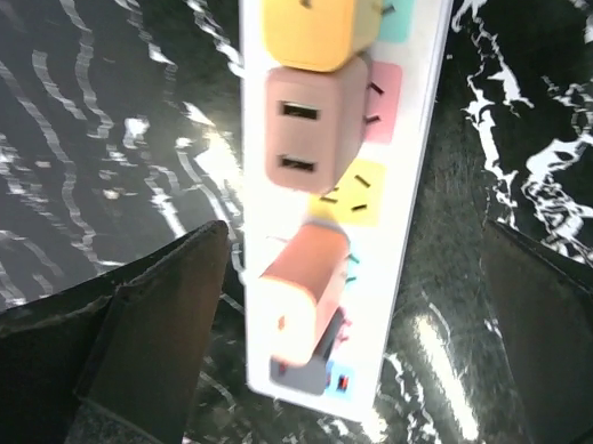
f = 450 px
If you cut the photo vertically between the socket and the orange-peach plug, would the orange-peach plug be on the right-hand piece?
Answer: no
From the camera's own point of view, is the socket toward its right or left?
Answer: right
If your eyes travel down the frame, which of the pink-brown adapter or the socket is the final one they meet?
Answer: the pink-brown adapter
